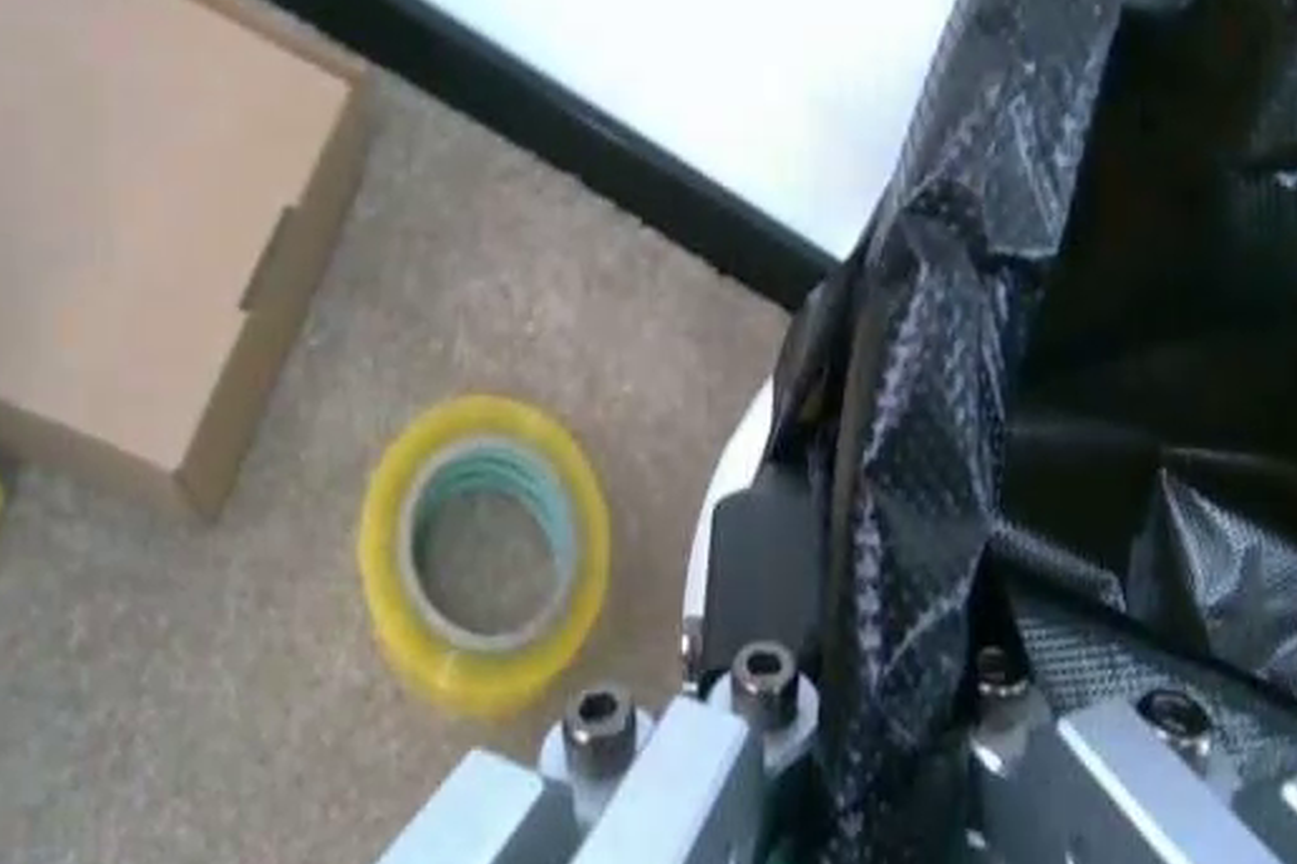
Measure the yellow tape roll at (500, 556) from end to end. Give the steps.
True size ≈ 12.1 cm
Edge pixels: (358, 556), (608, 556)
Apparent size = 608 - 358 = 250 px
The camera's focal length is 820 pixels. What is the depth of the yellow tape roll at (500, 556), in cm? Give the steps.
Distance = focal length · true size / apparent size = 820 · 12.1 / 250 = 39.7 cm
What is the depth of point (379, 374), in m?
0.46
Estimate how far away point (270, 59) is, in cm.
42.6
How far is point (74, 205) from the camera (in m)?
0.37
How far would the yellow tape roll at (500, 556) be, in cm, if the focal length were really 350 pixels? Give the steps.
Distance = focal length · true size / apparent size = 350 · 12.1 / 250 = 16.9 cm
